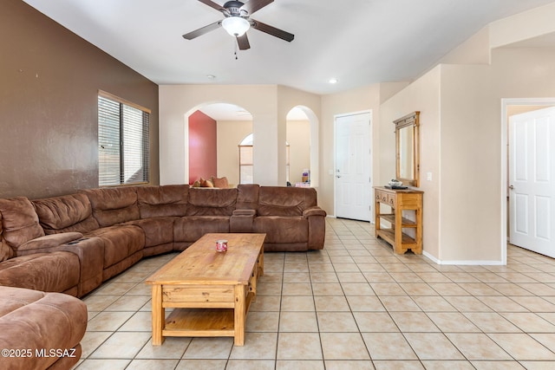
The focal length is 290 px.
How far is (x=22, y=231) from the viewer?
248 cm

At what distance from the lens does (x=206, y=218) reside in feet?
13.8

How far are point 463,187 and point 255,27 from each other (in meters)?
3.02

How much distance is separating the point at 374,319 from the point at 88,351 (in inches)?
80.2

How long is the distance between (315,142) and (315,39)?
3296 millimetres

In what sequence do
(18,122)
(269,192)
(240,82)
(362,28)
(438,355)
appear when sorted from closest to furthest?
(438,355), (18,122), (362,28), (269,192), (240,82)

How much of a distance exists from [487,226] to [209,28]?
3849 millimetres

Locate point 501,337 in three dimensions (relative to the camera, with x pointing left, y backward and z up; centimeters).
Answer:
(-157, -201, -107)

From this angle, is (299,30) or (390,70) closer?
(299,30)

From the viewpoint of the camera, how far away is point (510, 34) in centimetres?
331

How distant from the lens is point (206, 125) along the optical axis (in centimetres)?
888

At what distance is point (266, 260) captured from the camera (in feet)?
12.4

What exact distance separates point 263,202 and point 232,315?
2.64 meters

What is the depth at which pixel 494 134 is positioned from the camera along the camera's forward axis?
11.3 ft

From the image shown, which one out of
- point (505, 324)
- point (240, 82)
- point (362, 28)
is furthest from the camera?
point (240, 82)

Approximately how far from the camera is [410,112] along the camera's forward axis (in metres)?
4.35

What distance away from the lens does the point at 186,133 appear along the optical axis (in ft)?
19.5

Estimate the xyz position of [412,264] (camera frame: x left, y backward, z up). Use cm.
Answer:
(-167, -356, -99)

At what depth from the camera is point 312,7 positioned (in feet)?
9.96

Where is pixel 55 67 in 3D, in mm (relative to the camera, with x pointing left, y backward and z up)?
(2529, -3277, 1346)

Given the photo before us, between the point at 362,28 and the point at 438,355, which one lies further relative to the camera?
the point at 362,28

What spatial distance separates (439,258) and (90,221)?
4.26 m

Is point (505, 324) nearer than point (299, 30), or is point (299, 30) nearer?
point (505, 324)
